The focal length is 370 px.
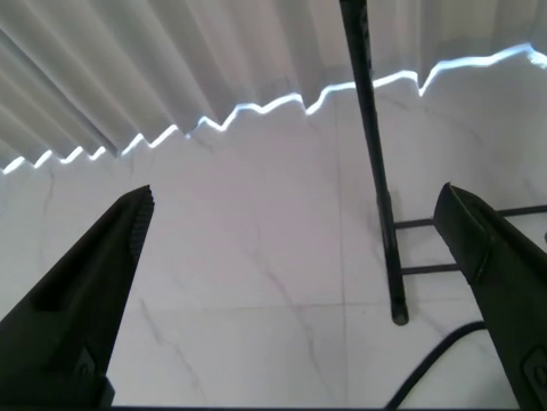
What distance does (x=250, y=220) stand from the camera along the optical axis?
4.129ft

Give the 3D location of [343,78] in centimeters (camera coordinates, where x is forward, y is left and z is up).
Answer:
(144.8, -27.2, 49.4)

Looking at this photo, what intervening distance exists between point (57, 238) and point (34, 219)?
0.682ft

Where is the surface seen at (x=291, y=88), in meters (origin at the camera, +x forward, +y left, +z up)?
(1.492, -0.071, 0.469)

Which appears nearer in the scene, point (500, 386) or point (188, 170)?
point (500, 386)

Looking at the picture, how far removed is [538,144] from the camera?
3.595ft

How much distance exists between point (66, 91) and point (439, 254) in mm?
1434

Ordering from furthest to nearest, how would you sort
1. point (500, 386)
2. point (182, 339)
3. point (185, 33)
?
1. point (185, 33)
2. point (182, 339)
3. point (500, 386)

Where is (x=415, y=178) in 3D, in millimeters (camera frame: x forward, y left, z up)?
(1162, -441, 83)

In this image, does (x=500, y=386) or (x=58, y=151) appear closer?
(x=500, y=386)

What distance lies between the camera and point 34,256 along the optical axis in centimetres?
147.9

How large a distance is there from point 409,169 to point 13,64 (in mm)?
1448

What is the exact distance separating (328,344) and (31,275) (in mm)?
1191

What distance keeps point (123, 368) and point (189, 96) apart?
3.359 feet

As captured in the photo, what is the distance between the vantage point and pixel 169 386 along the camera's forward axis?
3.355 feet

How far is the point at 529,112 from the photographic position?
116.3 centimetres

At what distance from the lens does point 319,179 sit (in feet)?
4.159

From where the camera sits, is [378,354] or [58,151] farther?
[58,151]

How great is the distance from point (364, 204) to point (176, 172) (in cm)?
76.2

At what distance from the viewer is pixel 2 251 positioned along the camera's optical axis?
1553 mm

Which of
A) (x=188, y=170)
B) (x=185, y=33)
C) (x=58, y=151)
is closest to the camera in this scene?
(x=185, y=33)

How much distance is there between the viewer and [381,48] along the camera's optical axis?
1343 millimetres

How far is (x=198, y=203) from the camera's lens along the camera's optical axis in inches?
53.88
